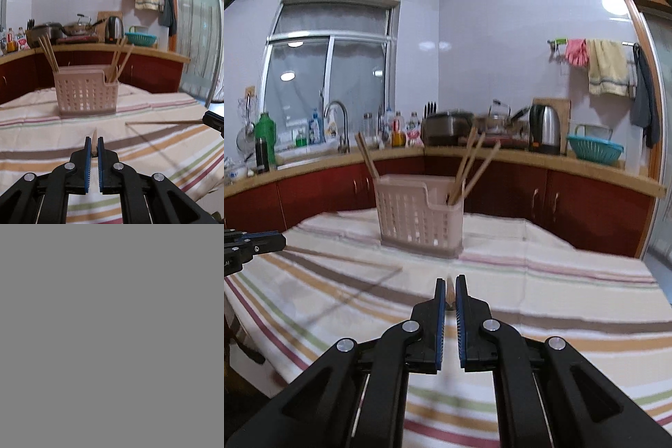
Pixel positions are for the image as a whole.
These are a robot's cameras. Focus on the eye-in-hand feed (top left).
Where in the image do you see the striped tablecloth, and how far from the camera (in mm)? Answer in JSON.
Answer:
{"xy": [31, 141], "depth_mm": 282}

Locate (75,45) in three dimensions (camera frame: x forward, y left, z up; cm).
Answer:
(75.3, 22.8, 44.2)

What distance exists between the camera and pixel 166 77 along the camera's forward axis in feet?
2.511

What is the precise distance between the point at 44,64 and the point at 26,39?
44.9 centimetres

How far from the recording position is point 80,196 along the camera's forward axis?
19.0cm

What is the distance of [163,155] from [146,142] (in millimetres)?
55

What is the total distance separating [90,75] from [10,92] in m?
0.710

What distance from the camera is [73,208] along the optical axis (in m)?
0.167

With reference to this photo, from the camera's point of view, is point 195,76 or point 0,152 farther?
point 195,76

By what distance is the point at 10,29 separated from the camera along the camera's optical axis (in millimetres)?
778

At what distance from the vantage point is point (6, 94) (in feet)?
2.078

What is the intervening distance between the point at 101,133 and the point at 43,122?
0.182 meters

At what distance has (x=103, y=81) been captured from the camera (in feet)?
1.134

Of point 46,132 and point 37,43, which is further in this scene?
point 37,43

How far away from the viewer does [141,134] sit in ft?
1.135

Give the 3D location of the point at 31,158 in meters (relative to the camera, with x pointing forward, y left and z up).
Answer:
(0.239, 0.180, -0.109)

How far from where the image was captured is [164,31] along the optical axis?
2.883ft

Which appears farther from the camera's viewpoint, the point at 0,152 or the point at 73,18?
the point at 73,18
